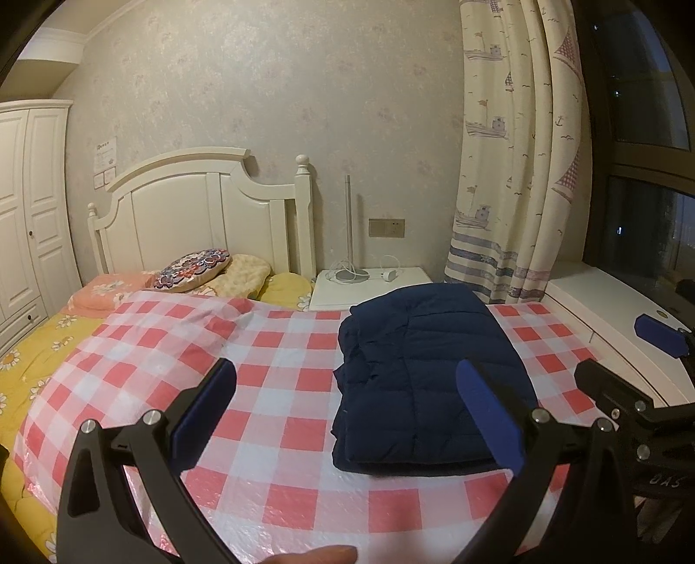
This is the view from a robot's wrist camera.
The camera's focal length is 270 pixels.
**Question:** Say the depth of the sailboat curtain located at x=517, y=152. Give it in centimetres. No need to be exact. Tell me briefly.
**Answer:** Along the camera's viewing axis, the sailboat curtain located at x=517, y=152 is 66 cm out.

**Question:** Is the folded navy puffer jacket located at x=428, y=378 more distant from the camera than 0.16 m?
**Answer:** yes

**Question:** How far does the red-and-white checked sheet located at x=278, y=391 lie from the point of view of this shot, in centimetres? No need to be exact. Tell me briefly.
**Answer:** The distance from the camera to the red-and-white checked sheet located at x=278, y=391 is 39 cm.

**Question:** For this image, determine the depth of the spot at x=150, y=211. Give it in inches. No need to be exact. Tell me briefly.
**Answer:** Looking through the camera, the spot at x=150, y=211 is about 45 in away.

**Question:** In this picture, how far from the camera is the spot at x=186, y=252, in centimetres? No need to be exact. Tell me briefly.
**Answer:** The z-distance from the camera to the spot at x=186, y=252 is 125 cm.

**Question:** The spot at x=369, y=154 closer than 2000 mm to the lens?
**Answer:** yes

